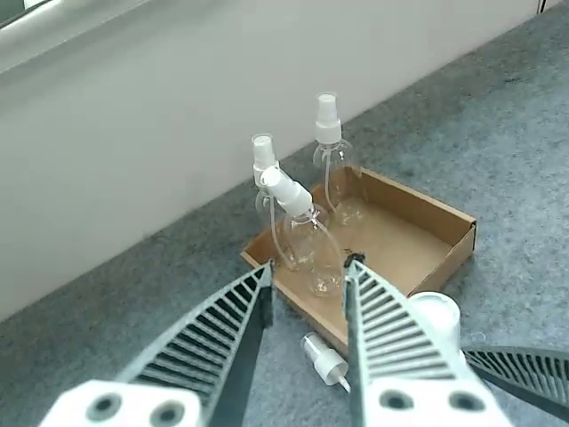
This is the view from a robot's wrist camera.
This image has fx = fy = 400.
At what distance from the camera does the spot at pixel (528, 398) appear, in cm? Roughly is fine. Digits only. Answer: 17
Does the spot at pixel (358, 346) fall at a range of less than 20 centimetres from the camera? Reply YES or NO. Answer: YES
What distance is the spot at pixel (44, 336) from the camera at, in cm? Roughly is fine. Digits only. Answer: 45
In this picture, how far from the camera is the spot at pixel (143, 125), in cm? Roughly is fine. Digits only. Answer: 44
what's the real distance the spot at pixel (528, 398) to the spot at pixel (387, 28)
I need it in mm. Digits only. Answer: 466
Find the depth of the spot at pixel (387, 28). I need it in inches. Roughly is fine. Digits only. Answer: 20
